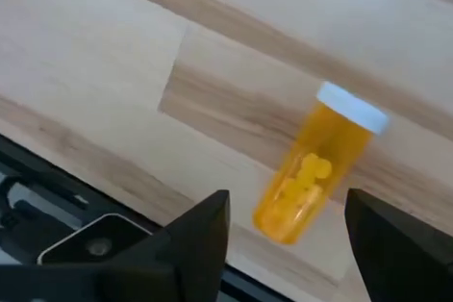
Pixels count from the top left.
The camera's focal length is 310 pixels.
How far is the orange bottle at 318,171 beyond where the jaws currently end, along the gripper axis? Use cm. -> 0.9cm
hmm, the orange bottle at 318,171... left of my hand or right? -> right
